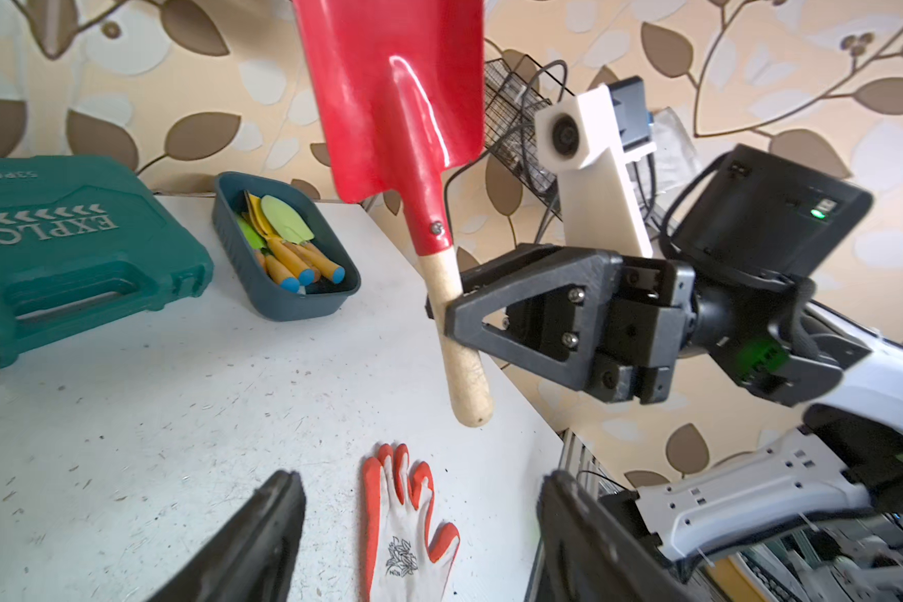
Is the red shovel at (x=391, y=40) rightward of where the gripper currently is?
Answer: no
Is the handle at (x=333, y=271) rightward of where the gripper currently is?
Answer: no
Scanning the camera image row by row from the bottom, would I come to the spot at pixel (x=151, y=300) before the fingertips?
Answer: no
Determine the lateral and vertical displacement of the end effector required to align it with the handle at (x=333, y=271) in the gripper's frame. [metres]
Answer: left: 0.131 metres, then down: 0.115 metres
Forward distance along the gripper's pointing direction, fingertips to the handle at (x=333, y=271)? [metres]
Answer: approximately 0.404 metres
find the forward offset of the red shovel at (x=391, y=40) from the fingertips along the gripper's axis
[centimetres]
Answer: approximately 10.0 centimetres
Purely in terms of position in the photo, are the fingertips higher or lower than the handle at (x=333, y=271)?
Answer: lower
